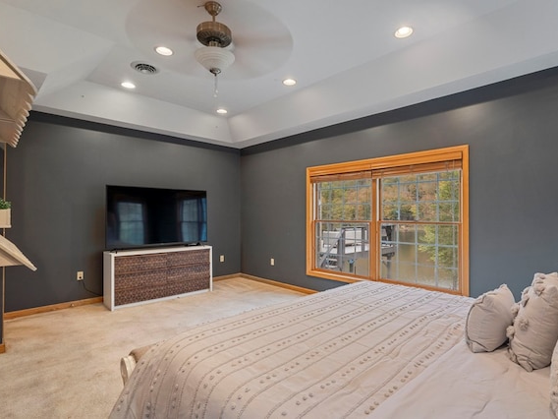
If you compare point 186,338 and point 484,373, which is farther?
point 186,338

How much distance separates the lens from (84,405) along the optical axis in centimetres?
212

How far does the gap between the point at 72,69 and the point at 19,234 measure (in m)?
2.23

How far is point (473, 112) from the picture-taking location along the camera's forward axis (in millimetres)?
3191

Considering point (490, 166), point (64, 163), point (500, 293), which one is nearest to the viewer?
point (500, 293)

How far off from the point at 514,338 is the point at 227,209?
17.0ft

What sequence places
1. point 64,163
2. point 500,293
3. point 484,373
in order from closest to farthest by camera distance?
point 484,373 < point 500,293 < point 64,163

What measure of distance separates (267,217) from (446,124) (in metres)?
3.24

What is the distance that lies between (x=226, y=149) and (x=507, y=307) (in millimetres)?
5342

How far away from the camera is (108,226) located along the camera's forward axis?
14.0 ft

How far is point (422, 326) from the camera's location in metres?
1.61

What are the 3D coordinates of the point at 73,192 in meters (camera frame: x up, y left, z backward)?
(0.24, 2.88, -4.35)

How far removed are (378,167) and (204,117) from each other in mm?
3039

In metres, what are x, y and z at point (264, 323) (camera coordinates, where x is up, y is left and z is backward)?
(-0.62, 0.07, -1.64)

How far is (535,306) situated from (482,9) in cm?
249

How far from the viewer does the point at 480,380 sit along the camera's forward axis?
3.44ft

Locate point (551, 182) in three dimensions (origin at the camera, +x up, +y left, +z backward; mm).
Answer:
(253, -2550, -2721)

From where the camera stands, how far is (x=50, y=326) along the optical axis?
141 inches

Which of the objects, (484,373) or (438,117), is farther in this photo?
(438,117)

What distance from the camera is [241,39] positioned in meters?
2.89

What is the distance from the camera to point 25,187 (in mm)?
4002

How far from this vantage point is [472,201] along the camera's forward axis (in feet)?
10.6
